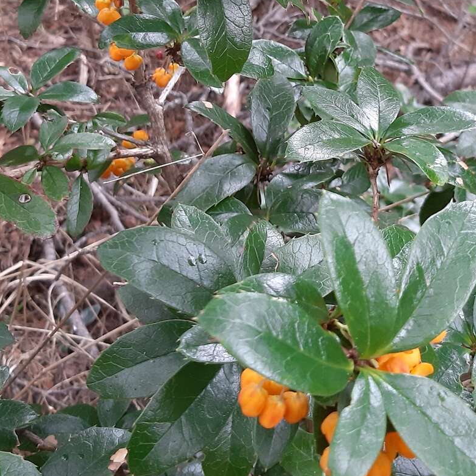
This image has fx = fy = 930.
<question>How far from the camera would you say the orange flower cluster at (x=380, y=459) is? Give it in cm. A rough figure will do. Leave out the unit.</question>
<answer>32</answer>
